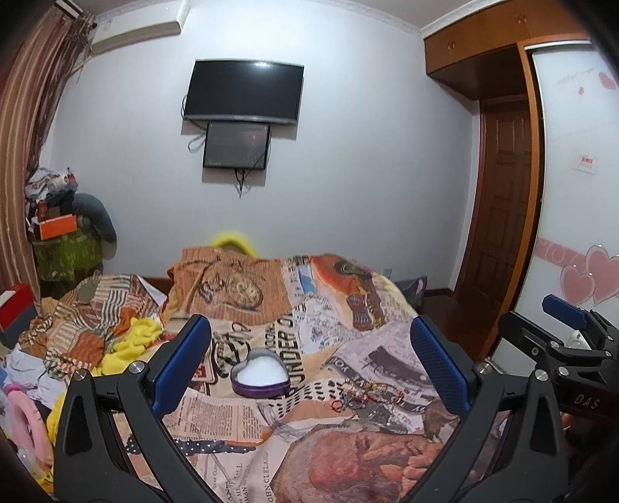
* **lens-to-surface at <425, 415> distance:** 23.9 centimetres
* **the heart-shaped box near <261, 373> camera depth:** 36.2 centimetres
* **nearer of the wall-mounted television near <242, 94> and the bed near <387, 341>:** the bed
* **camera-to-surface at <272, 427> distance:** 26.8 centimetres
